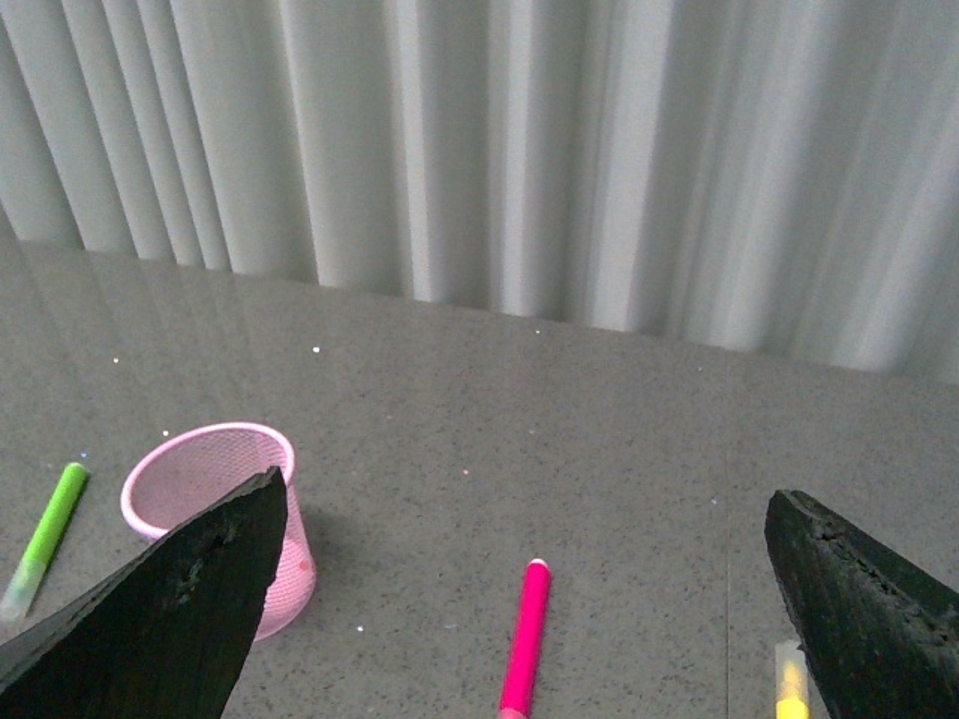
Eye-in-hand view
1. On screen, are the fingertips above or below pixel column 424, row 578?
In the image, the fingertips are above pixel column 424, row 578.
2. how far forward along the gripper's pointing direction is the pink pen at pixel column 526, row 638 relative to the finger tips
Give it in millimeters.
About 141 millimeters.
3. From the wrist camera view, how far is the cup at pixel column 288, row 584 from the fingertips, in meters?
approx 0.298 meters
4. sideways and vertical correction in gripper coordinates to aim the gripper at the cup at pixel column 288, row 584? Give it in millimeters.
You'd move 121 millimeters left and 218 millimeters down.
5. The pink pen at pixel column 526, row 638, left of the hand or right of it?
Right, no doubt.
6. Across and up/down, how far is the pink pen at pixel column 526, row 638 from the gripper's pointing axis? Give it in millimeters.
It's 19 millimeters right and 235 millimeters down.
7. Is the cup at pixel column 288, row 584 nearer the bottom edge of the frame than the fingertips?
Yes.
